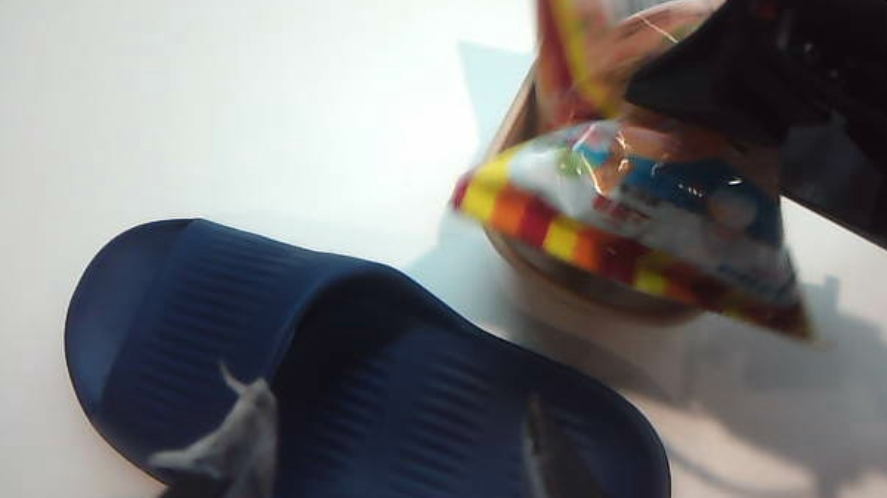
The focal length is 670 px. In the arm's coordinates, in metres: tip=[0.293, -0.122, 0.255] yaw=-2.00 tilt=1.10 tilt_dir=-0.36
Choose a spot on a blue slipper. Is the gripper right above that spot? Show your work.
Blue slipper: at (346, 374)
Where the gripper would land: below the picture
Error right in the picture ≈ -0.064 m
Error up in the picture ≈ 0.061 m
Picture right, in the arm's axes = (cos(yaw), sin(yaw)) = (cos(-2.00), sin(-2.00)) = (-0.416, -0.909)
Picture up, in the arm's axes = (-sin(yaw), cos(yaw)) = (0.909, -0.416)
Move = error right · picture right + error up · picture up = -0.064 · (-0.416, -0.909) + 0.061 · (0.909, -0.416) = (0.082, 0.033) m
Goal = tip + move = (0.293, -0.122) + (0.082, 0.033) = (0.375, -0.089) m
Distance to move = √(0.082² + 0.033²) = 0.088 m
Lined up (within 0.02 m)? 0.088 ≥ 0.02, so no
